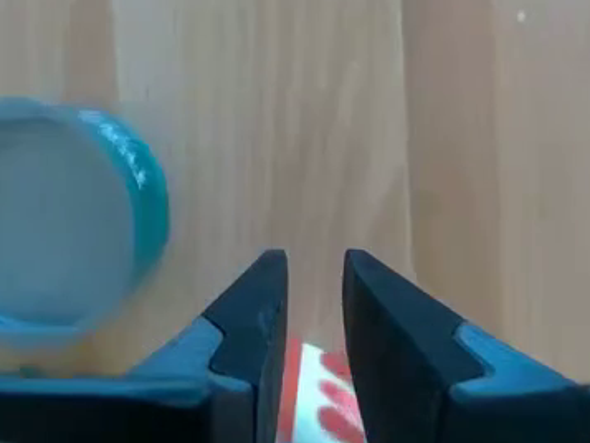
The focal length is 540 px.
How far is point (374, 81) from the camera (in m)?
0.15
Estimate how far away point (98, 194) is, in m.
0.15
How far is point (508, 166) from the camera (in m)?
0.20
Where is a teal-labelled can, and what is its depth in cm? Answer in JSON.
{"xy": [35, 197], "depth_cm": 15.4}
